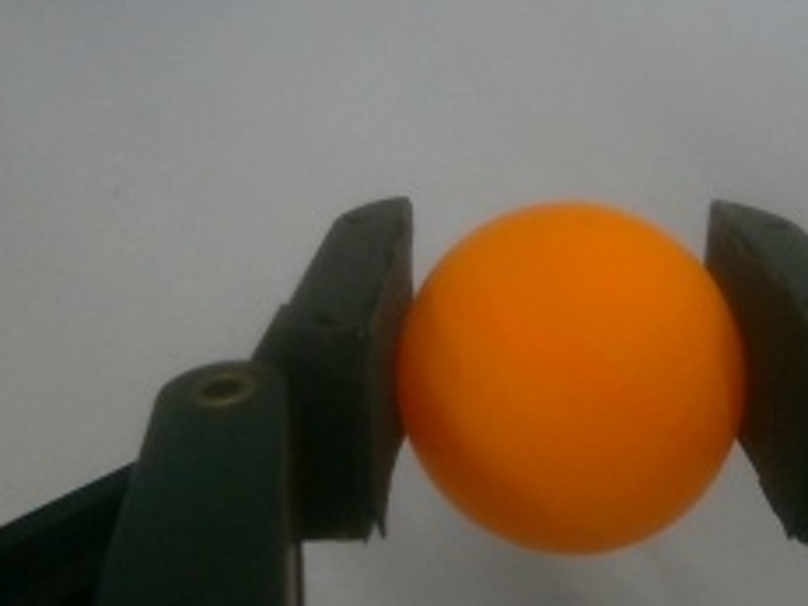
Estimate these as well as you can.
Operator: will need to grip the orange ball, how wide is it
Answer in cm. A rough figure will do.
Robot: 4 cm
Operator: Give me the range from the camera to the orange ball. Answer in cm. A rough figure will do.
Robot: 7 cm
